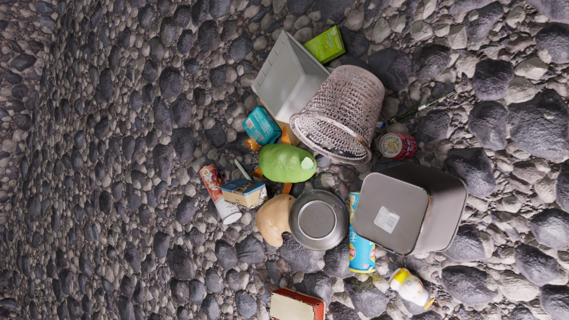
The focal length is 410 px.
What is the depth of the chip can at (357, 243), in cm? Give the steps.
Edge pixels: (359, 192), (359, 272)
Physical size across the line of sight ≈ 21.5 cm
Apparent size = 272 - 192 = 80 px
Distance from the camera = focal length * physical size / apparent size = 410 * 21.5 / 80 = 110.2 cm
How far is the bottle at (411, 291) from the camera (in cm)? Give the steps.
Edge pixels: (392, 274), (431, 305)
Physical size across the line of sight ≈ 12.4 cm
Apparent size = sqrt((431 - 392)^2 + (305 - 274)^2) = 50 px
Distance from the camera = focal length * physical size / apparent size = 410 * 12.4 / 50 = 101.7 cm
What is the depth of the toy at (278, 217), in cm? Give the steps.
Edge pixels: (277, 194), (276, 247)
Physical size across the line of sight ≈ 16.2 cm
Apparent size = sqrt((277 - 276)^2 + (247 - 194)^2) = 53 px
Distance from the camera = focal length * physical size / apparent size = 410 * 16.2 / 53 = 125.3 cm
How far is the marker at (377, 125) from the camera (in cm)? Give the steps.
Edge pixels: (345, 122), (387, 125)
Physical size across the line of sight ≈ 11.6 cm
Apparent size = sqrt((387 - 345)^2 + (125 - 122)^2) = 42 px
Distance from the camera = focal length * physical size / apparent size = 410 * 11.6 / 42 = 113.2 cm
